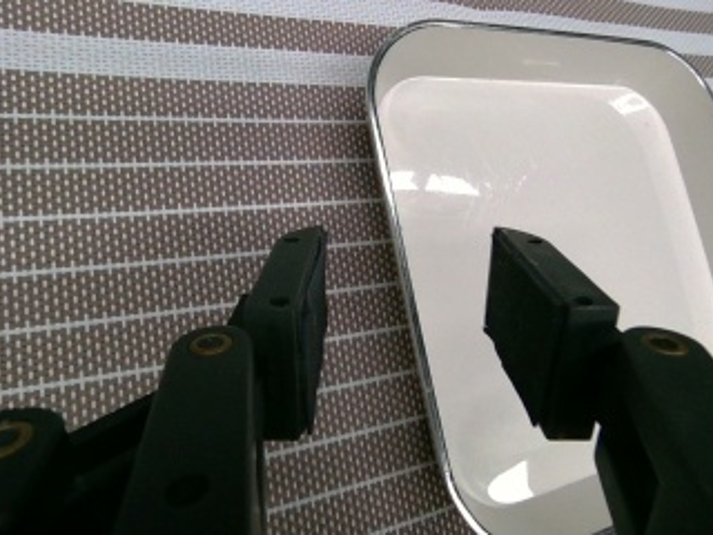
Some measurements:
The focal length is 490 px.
range to point (682, 244) (mm) ... 181
sensor-to-point (232, 331) distance (mm) ... 76
depth separation point (402, 331) to point (696, 52) (mm) ... 72
camera range to point (268, 99) (mm) ... 139
